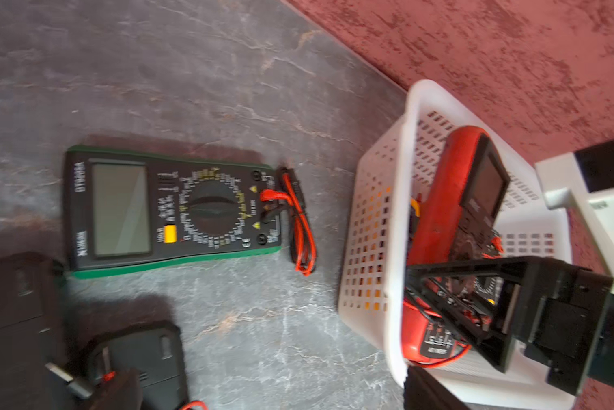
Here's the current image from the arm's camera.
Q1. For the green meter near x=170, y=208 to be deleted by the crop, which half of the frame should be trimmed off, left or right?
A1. Left.

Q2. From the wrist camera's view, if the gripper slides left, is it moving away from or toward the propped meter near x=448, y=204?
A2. Away from.

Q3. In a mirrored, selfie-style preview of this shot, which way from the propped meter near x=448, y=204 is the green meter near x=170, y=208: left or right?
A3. Right.

